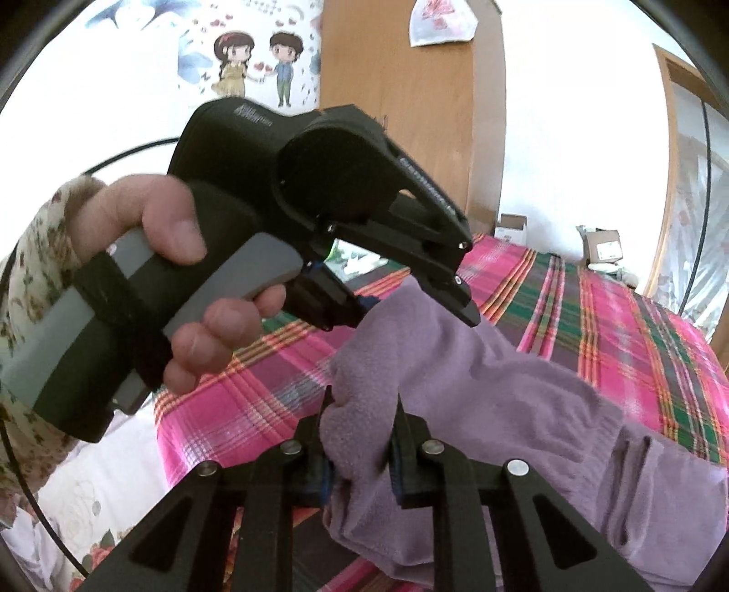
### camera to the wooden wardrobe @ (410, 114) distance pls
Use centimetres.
86.7

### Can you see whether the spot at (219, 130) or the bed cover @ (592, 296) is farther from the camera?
bed cover @ (592, 296)

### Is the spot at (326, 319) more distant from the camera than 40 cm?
no

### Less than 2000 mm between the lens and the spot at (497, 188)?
yes

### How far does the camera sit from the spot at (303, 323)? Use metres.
0.279

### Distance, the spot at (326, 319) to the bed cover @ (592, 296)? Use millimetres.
461

